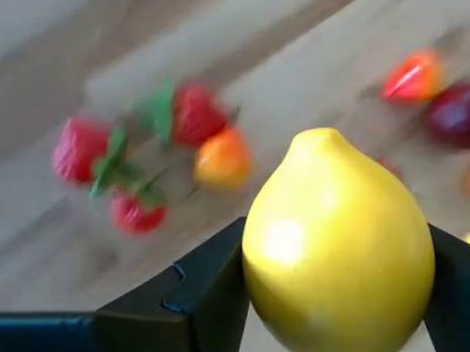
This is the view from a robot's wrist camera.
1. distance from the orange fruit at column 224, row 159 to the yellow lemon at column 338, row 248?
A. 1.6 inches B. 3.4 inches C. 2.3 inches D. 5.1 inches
D.
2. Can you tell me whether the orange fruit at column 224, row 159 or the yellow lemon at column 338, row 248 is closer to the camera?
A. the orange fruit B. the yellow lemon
B.
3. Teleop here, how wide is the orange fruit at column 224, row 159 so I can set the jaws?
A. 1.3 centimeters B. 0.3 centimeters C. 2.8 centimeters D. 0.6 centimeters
C.
